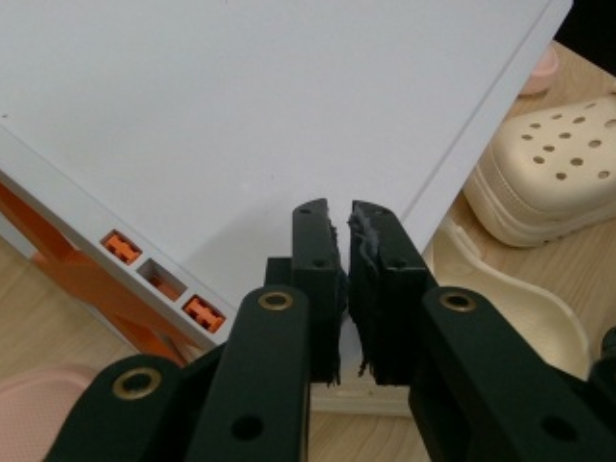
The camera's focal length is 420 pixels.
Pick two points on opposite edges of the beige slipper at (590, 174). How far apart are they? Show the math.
Actual size ≈ 9.9 cm
Edges: (567, 107), (606, 217)
Size in pixels = √((606 − 567)² + (217 − 107)²) = 117 px
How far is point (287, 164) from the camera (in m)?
0.128
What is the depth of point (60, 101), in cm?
12.3
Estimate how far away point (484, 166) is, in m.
0.317
